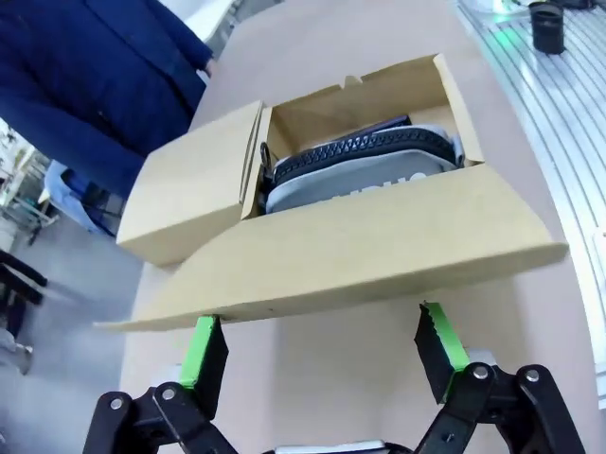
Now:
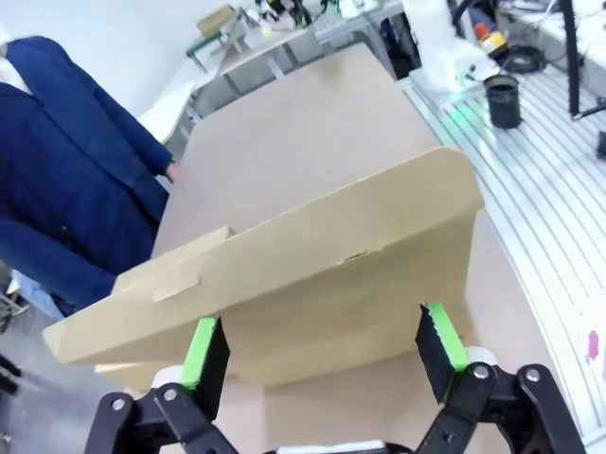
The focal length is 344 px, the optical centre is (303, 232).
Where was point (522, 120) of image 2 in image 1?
[565, 49]
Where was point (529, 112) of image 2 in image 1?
[573, 42]
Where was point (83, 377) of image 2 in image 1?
[109, 281]
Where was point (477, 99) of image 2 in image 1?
[522, 24]
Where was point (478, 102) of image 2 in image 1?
[523, 26]
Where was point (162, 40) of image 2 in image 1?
out of view
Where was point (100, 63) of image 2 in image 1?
out of view
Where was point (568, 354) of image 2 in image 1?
[589, 277]
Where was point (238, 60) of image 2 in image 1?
out of view
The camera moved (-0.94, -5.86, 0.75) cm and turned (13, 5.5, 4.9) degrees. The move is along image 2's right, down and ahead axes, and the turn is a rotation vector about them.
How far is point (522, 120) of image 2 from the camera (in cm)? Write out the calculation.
Match in image 1: (565, 49)
Lens distortion: too large to triangulate
Depth by eye ≈ 63.2 cm
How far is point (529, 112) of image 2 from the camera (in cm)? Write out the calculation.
Match in image 1: (573, 42)
Lens distortion: too large to triangulate
Depth by eye ≈ 63.8 cm
